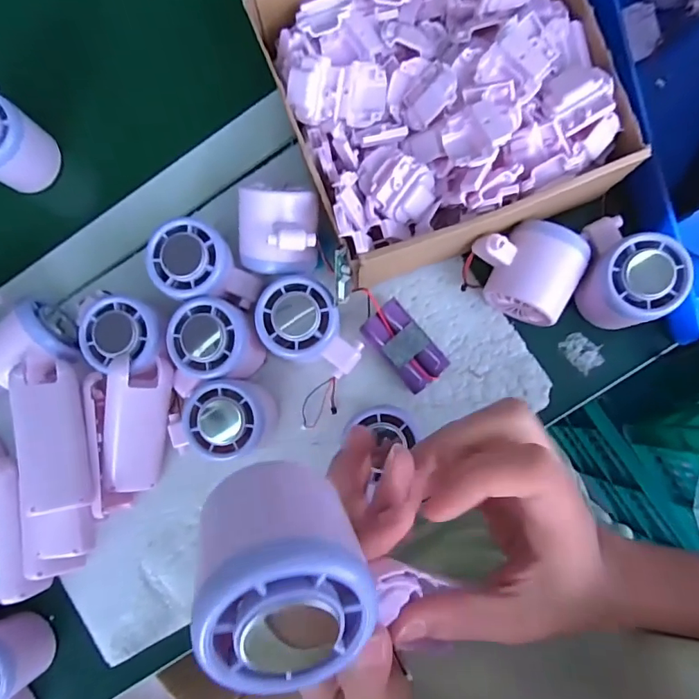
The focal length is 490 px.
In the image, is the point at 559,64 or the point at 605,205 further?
the point at 605,205

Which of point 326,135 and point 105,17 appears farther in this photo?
point 105,17

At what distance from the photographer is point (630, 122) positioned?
0.320 meters

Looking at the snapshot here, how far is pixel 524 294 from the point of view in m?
0.333

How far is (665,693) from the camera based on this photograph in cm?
22.0

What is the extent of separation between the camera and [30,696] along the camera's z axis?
37.0 cm

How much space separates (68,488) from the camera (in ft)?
1.079

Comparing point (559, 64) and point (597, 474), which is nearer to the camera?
point (559, 64)

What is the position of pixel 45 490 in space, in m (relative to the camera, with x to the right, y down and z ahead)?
(-0.210, 0.098, 0.325)

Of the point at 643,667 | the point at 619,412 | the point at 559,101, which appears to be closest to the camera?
the point at 643,667

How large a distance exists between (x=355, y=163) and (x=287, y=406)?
0.590ft

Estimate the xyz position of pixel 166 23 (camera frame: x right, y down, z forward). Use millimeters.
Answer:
(-257, -450, 730)

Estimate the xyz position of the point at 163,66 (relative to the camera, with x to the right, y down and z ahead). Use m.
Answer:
(-0.276, -0.412, 0.763)

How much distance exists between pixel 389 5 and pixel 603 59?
146 millimetres

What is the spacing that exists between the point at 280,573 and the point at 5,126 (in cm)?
41.1

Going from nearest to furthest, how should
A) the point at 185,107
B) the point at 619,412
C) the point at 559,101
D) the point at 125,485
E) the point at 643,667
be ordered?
the point at 643,667 → the point at 559,101 → the point at 125,485 → the point at 619,412 → the point at 185,107

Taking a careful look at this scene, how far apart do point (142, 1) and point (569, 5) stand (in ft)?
2.011

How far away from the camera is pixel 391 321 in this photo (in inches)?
14.20

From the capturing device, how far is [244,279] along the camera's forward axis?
1.177 ft

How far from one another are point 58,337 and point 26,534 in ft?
0.487

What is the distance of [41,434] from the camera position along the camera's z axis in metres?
0.329

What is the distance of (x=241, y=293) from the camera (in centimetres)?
35.9

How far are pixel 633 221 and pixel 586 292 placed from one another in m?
0.065
